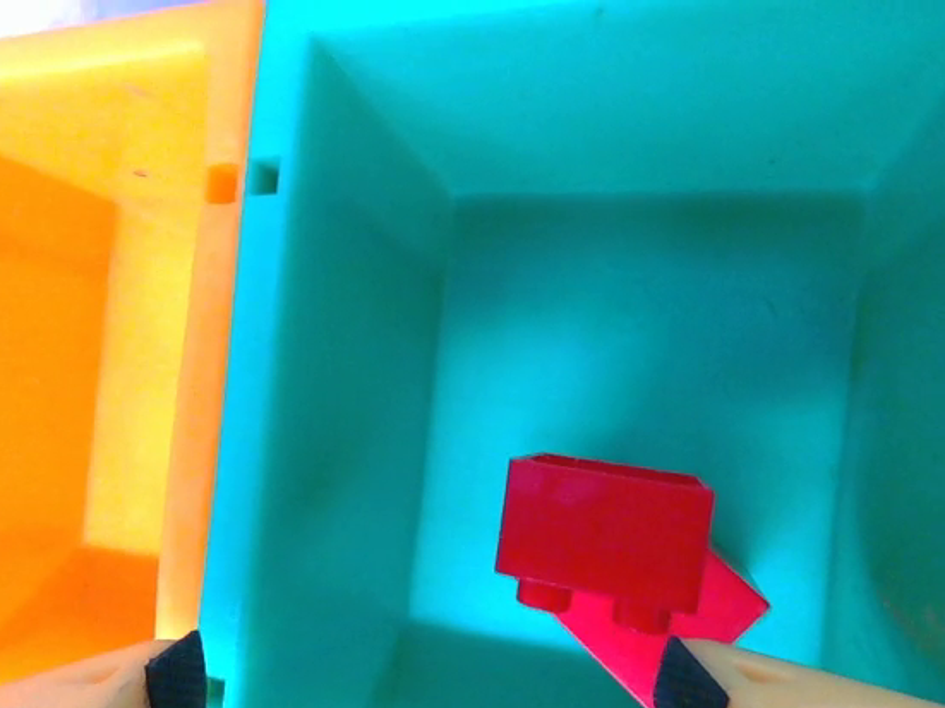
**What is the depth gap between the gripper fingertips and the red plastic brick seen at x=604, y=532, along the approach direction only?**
1.1 in

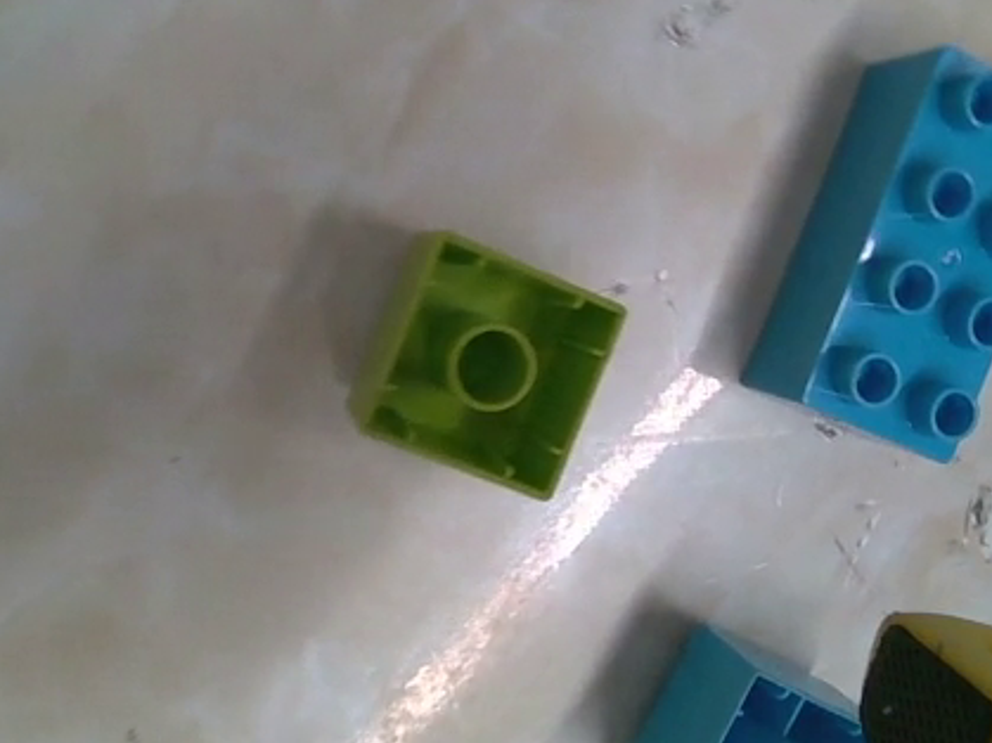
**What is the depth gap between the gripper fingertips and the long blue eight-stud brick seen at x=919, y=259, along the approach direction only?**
2.9 in

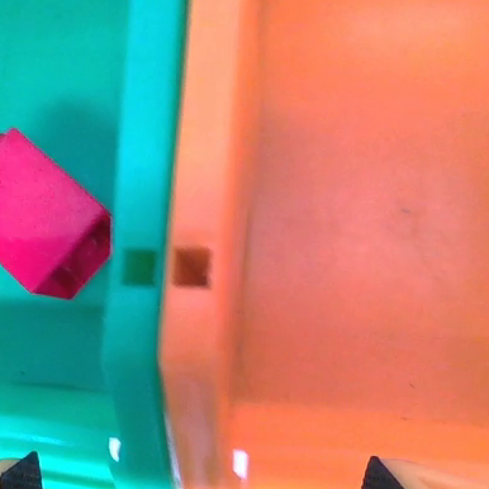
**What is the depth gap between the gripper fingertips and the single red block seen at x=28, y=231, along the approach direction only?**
2.5 in

